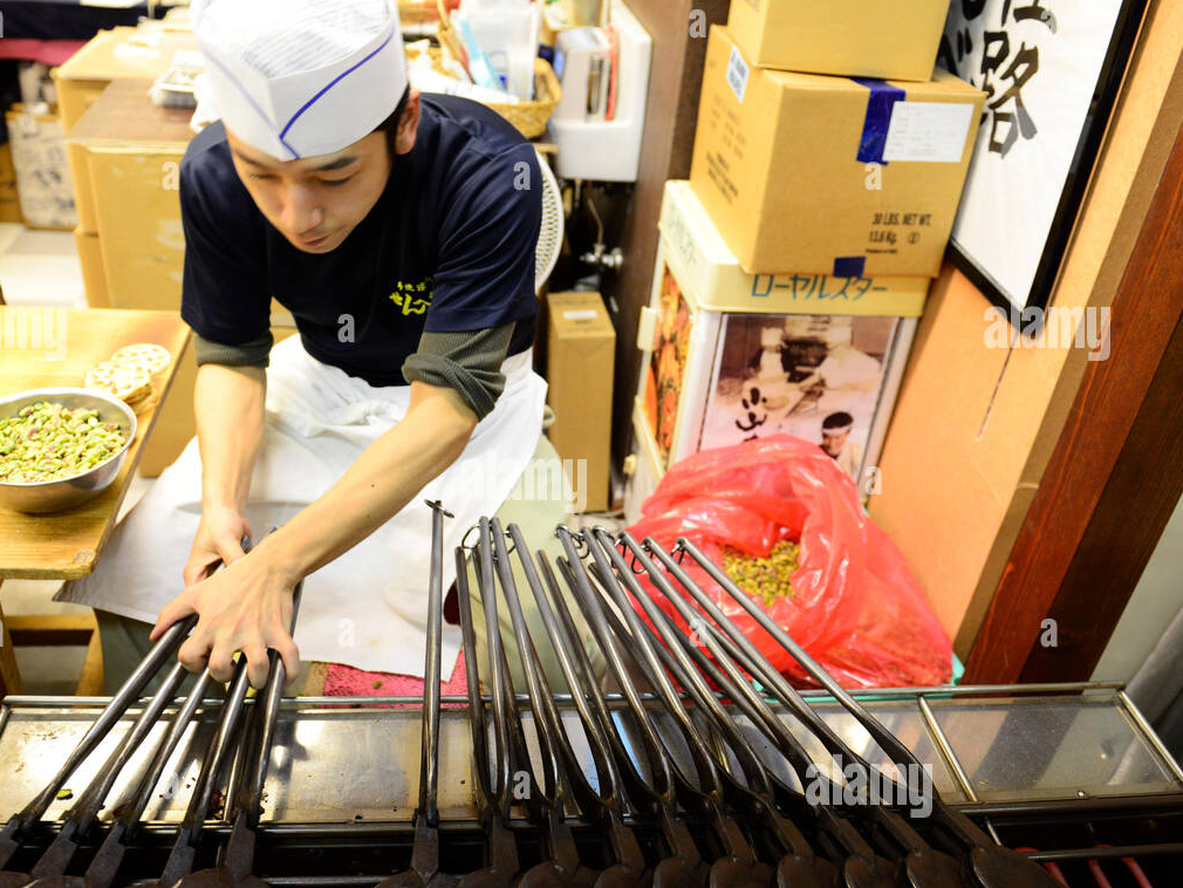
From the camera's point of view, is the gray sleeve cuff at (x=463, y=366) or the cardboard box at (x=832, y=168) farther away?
the cardboard box
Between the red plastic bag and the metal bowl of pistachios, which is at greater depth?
the red plastic bag
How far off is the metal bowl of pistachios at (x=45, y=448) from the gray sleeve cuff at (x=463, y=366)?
approximately 0.5 meters
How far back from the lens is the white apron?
approximately 1.6 meters
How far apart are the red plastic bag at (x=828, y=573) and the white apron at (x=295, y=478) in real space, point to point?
approximately 0.8 meters
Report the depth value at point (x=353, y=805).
approximately 1.1 meters
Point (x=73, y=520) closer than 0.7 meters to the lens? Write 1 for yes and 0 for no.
0
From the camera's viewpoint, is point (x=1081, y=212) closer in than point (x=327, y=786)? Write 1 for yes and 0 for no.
0
